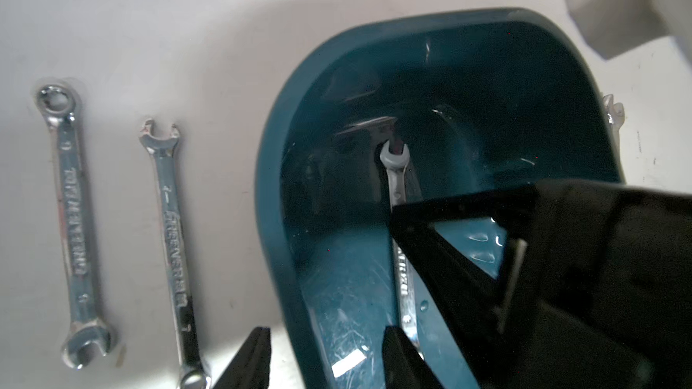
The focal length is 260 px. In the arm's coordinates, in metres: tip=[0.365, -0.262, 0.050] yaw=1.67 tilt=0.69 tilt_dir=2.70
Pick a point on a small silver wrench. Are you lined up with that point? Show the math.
Small silver wrench: at (396, 162)
Going straight down, the gripper lands at: (303, 309)
Offset right in the image ≈ 0.048 m
Offset up in the image ≈ 0.069 m
Image right, in the arm's axes = (cos(yaw), sin(yaw)) = (cos(1.67), sin(1.67)) = (-0.099, 0.995)
Image up, in the arm's axes = (-sin(yaw), cos(yaw)) = (-0.995, -0.099)
Move = offset right · image right + offset up · image up = 0.048 · (-0.099, 0.995) + 0.069 · (-0.995, -0.099) = (-0.073, 0.041) m
Goal = tip + move = (0.365, -0.262) + (-0.073, 0.041) = (0.292, -0.221) m
Distance to move = √((-0.073)² + 0.041²) = 0.084 m
Lined up (within 0.02 m)? 0.084 ≥ 0.02, so no
